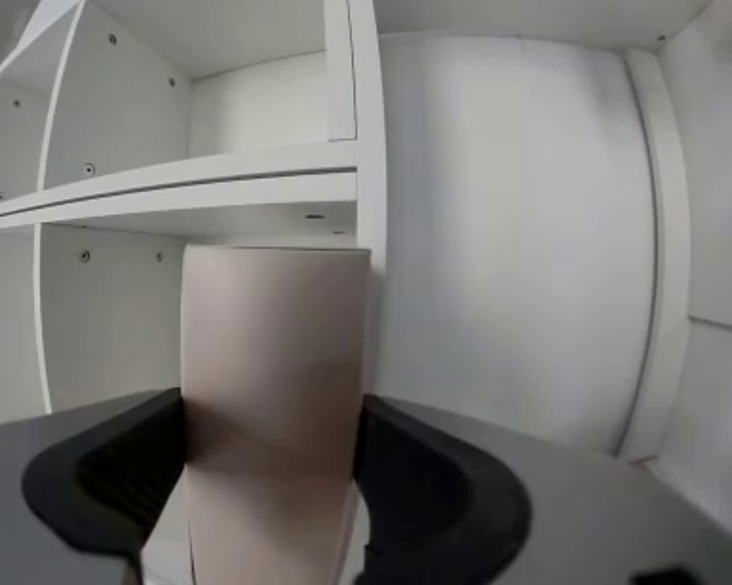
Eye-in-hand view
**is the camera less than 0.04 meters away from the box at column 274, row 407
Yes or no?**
No.

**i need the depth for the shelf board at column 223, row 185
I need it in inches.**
About 5.8 inches.

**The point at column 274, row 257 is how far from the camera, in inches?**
About 3.2 inches.

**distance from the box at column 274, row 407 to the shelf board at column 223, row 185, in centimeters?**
About 13.0 centimeters.

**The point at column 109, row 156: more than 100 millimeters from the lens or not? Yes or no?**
Yes.

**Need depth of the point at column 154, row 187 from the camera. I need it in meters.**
About 0.150 meters.

